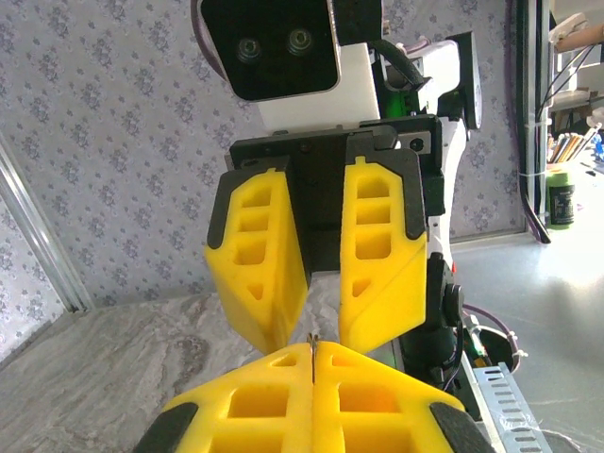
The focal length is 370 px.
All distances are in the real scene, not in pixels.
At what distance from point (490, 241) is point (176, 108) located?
2.143ft

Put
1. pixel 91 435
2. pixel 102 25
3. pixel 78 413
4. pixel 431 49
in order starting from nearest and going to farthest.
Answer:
pixel 431 49
pixel 91 435
pixel 78 413
pixel 102 25

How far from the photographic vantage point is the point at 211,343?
0.609 meters

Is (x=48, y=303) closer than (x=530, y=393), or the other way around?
(x=530, y=393)

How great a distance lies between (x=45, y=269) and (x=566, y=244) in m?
1.075

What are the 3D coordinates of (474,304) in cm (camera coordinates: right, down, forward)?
(25.1, 11.6, 55.3)

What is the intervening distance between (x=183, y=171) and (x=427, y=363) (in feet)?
1.888

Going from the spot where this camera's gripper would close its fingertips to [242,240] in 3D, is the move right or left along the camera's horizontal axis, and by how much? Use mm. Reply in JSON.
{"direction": "left", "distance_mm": 22}

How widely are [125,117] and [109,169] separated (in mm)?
121

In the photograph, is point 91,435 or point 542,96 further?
point 542,96

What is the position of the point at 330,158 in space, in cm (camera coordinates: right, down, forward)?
(1.0, -2.9, 15.4)

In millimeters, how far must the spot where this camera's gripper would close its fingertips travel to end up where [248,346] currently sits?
519

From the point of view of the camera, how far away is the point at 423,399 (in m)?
0.064

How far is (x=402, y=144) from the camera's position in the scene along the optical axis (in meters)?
0.161

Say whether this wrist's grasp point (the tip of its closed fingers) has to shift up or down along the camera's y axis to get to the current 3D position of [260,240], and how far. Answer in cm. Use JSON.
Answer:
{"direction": "up", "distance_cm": 3.1}

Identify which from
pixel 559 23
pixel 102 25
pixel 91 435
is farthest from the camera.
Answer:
pixel 102 25

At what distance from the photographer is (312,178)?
0.523 ft

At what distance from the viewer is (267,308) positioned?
4.13 inches

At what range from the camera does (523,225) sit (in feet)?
2.320

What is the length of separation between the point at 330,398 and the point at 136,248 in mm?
867

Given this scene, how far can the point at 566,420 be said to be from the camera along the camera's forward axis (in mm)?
367

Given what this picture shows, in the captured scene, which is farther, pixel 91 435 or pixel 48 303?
pixel 48 303

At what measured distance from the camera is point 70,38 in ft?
2.202

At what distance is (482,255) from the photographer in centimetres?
66.8

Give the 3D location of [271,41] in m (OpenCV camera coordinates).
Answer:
(-0.012, -0.064, 0.127)

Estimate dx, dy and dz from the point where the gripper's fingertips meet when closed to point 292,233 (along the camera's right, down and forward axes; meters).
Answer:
(-0.007, -0.033, 0.046)

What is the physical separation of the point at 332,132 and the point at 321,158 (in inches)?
0.44
